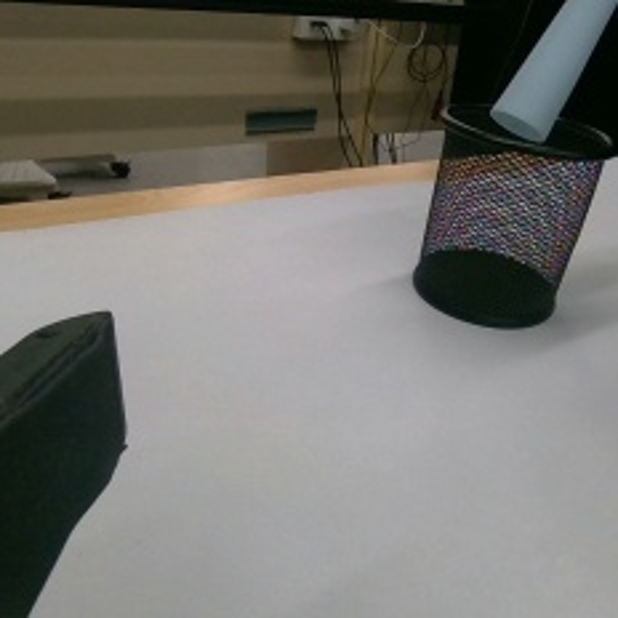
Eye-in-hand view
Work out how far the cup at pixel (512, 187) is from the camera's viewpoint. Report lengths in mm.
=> The depth is 277 mm.
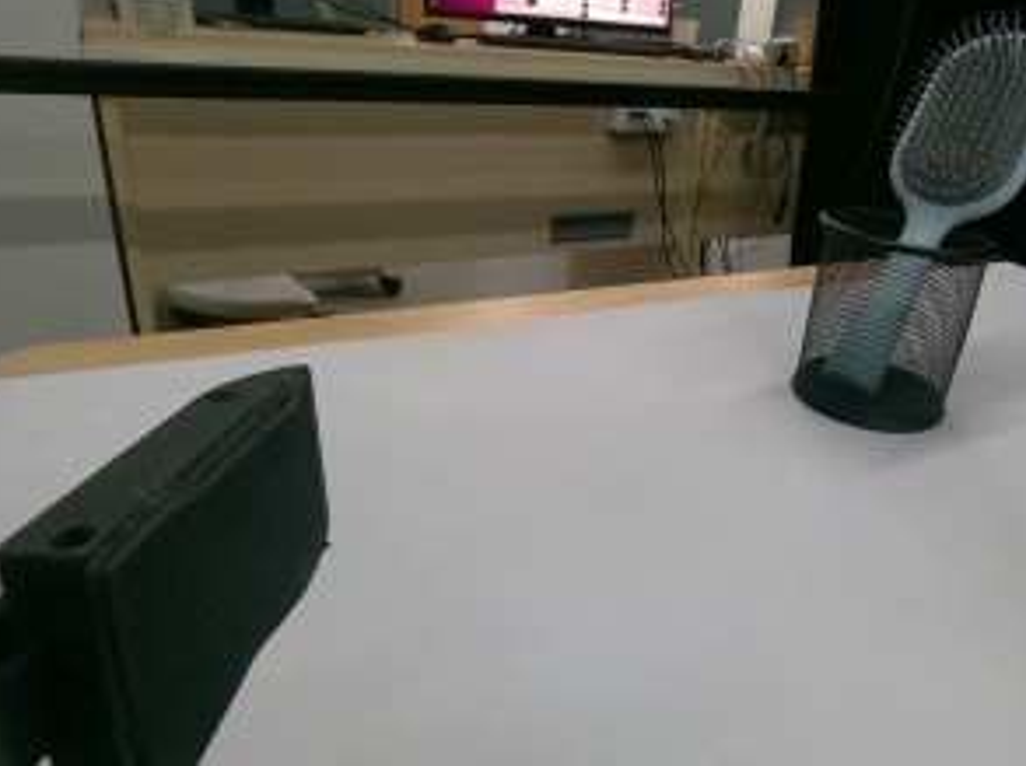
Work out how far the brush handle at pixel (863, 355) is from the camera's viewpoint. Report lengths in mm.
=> The depth is 385 mm.
